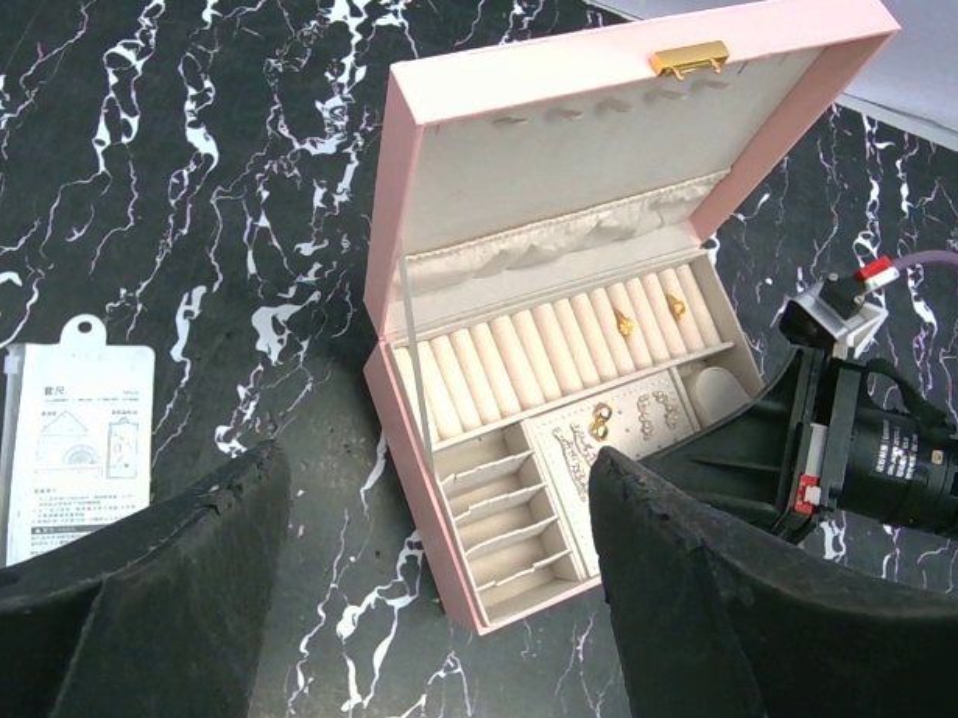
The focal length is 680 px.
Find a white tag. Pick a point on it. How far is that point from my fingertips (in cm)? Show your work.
Where the fingertips would meet: at (436, 460), depth ≈ 14.9 cm
White tag: at (77, 447), depth ≈ 39.6 cm
Ahead = object depth - fingertip depth = 39.6 - 14.9 = 24.7 cm
Right of the fingertips ≈ -21.7 cm
Down from the fingertips ≈ 2.2 cm
Total distance = √(ahead² + right² + down²) = √(24.7² + (-21.7)² + 2.2²) = 33.0 cm
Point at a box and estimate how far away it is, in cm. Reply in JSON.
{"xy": [581, 147], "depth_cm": 31.3}
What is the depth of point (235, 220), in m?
0.453
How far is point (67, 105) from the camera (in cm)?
44.1
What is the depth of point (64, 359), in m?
0.407
